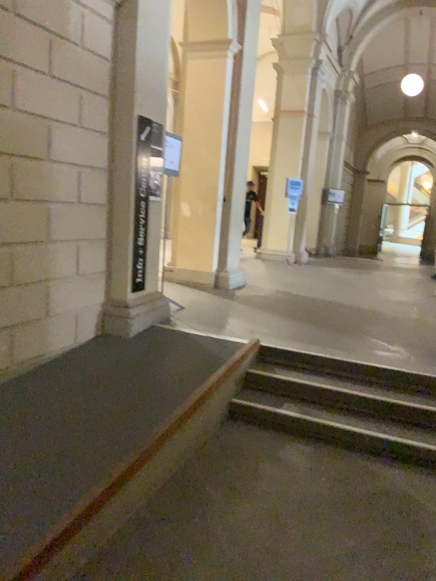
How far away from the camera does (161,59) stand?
4.11 metres

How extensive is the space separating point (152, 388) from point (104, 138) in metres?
2.07

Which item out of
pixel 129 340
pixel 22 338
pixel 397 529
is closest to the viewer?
pixel 397 529

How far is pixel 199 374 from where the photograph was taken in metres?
3.44

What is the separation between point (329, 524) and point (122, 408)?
1341 millimetres

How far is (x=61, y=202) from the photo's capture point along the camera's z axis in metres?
3.53

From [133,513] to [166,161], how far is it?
3.04 m

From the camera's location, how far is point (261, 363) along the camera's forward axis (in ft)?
13.1

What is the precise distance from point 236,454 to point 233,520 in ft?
2.13

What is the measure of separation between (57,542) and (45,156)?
244 cm

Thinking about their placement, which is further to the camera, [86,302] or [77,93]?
[86,302]

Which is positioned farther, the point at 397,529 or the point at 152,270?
the point at 152,270

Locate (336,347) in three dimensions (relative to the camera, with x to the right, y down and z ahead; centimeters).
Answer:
(102, 51, 421)

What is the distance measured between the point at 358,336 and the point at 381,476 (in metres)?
1.80

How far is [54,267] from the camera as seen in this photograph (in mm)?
3557

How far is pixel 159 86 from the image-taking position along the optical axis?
4.17 metres

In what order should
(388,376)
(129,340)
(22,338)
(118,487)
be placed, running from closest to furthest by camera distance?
(118,487)
(22,338)
(388,376)
(129,340)

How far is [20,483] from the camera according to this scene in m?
2.26

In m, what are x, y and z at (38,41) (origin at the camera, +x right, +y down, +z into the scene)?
(-1.17, -1.60, 3.13)

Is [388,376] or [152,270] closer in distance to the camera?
[388,376]

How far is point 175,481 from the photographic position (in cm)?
271

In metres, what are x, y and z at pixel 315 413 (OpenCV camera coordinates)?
(0.70, 0.90, 3.49)

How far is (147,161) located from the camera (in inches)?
168
